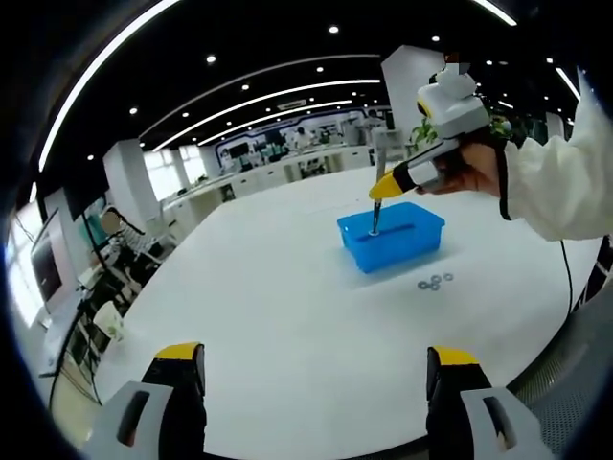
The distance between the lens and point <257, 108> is 4.37 m.
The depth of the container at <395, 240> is 0.29 m.
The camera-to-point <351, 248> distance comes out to 0.33 m.
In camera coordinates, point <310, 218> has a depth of 0.56 m.
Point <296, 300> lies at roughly 0.29 m from the camera.
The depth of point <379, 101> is 4.52 m.
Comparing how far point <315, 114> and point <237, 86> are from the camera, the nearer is point <237, 86>.
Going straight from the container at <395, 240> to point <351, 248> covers 0.08 m.
